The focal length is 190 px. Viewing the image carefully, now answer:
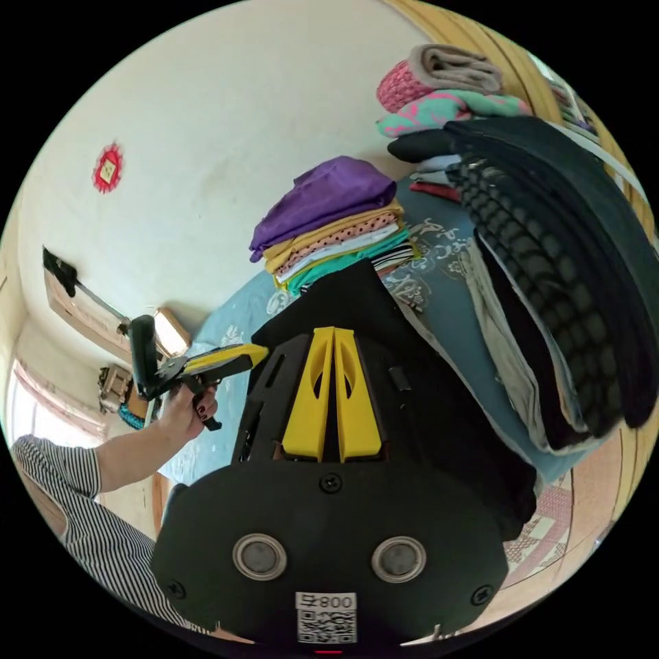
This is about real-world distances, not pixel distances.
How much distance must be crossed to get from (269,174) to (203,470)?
1.333 meters

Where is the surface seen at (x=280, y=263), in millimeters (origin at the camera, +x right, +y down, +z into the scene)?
(-134, -181, 458)

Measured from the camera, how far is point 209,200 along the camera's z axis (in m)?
0.701

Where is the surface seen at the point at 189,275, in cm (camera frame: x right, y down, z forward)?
(-89.4, -37.3, 96.8)

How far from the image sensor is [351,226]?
0.393 meters

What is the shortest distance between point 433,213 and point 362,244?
1.127 ft

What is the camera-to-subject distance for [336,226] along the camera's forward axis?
0.395 meters

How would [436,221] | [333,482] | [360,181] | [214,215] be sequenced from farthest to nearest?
[214,215], [436,221], [360,181], [333,482]

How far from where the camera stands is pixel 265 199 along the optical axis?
2.598 ft

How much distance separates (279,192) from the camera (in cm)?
78.2

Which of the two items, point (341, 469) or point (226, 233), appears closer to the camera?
point (341, 469)

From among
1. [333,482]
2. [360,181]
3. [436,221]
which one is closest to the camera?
[333,482]

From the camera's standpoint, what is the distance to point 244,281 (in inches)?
44.64

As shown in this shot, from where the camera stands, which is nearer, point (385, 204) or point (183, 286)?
point (385, 204)

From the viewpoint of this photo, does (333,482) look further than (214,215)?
No

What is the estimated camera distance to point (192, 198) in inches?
25.79

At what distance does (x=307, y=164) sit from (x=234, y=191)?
0.377 m

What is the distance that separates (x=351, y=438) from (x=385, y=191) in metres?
0.452

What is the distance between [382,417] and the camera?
2.70 inches

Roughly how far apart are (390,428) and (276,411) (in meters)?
0.044

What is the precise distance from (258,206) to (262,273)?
39.3cm

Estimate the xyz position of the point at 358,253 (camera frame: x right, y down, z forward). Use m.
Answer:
(0.061, -0.197, 0.437)

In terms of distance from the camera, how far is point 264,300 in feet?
2.977
